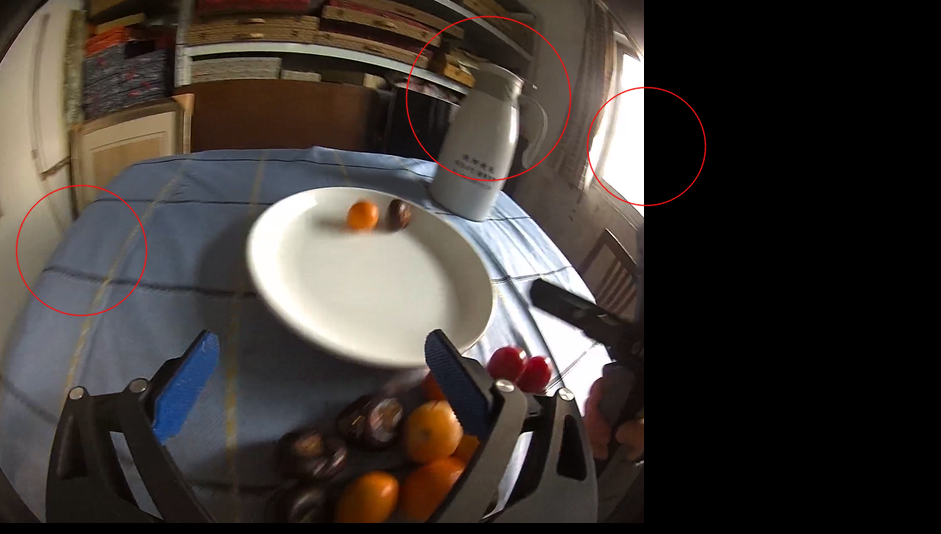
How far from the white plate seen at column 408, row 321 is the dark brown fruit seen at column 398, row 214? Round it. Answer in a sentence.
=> From the dark brown fruit seen at column 398, row 214 to the white plate seen at column 408, row 321 it is 0.15 meters.
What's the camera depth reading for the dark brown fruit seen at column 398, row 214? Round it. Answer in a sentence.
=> Seen from the camera, the dark brown fruit seen at column 398, row 214 lies at a depth of 0.32 meters.
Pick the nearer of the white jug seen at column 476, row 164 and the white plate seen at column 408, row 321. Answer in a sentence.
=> In this photo, of the white jug seen at column 476, row 164 and the white plate seen at column 408, row 321, the one closer to the camera is the white plate.
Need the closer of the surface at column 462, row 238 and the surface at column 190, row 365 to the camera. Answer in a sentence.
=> The surface at column 462, row 238 and the surface at column 190, row 365 differ in depth, and the closer of them is the surface at column 190, row 365.
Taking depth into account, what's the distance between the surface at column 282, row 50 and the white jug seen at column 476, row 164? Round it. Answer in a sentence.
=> The real-world distance between the surface at column 282, row 50 and the white jug seen at column 476, row 164 is approximately 0.92 meters.
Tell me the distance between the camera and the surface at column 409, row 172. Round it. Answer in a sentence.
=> From the viewpoint of this photo, the surface at column 409, row 172 is 0.52 meters away.
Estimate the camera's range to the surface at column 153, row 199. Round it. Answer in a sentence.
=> Seen from the camera, the surface at column 153, row 199 lies at a depth of 0.32 meters.
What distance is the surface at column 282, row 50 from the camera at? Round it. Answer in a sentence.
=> Relative to the camera, the surface at column 282, row 50 sits at a depth of 0.77 meters.
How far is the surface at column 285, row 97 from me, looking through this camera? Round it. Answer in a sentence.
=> The z-distance from the camera to the surface at column 285, row 97 is 0.90 meters.
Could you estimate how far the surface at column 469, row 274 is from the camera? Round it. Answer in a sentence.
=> The camera is separated from the surface at column 469, row 274 by 0.25 meters.
